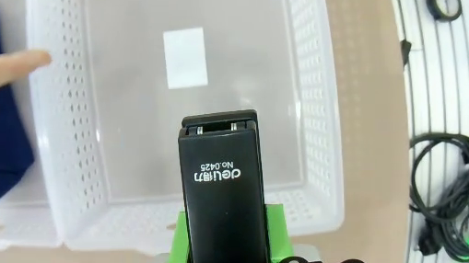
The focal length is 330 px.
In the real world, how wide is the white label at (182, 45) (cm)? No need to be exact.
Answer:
4 centimetres
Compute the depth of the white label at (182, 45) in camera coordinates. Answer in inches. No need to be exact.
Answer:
11 inches
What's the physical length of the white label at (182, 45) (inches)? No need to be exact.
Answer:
2 inches
